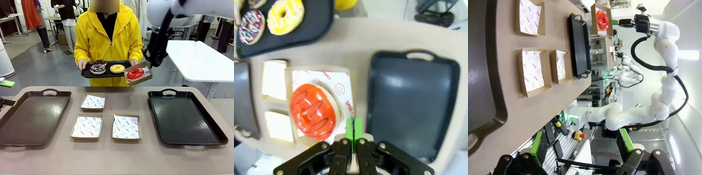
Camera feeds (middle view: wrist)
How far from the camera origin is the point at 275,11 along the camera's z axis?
0.732 ft

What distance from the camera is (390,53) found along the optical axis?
0.337 metres

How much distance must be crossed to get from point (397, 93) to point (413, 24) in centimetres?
21.4

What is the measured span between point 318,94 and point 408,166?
13.5 cm

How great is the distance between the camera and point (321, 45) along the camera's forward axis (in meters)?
0.381

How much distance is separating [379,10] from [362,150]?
1.397 m

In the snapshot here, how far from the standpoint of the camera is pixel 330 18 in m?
0.232

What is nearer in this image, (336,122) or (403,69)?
(336,122)

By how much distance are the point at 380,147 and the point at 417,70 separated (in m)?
0.326

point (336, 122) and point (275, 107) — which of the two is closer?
point (336, 122)

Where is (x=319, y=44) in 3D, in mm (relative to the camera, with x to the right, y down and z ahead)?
(-99, -143, 381)

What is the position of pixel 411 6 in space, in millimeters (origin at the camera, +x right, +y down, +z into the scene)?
(627, -881, 1086)

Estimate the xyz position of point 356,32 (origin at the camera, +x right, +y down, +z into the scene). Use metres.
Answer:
(0.014, -0.171, 0.358)

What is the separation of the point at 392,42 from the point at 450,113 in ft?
0.971

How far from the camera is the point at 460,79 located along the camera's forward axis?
336mm

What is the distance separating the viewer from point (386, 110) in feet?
1.284

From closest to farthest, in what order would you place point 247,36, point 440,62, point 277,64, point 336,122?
point 336,122
point 247,36
point 440,62
point 277,64

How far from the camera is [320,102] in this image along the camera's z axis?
168 millimetres

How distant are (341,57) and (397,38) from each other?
17.3cm

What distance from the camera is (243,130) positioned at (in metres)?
0.536

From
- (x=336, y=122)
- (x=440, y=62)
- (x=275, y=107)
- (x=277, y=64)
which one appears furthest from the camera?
(x=275, y=107)

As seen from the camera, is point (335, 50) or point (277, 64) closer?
point (335, 50)

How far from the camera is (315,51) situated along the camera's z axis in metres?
0.388
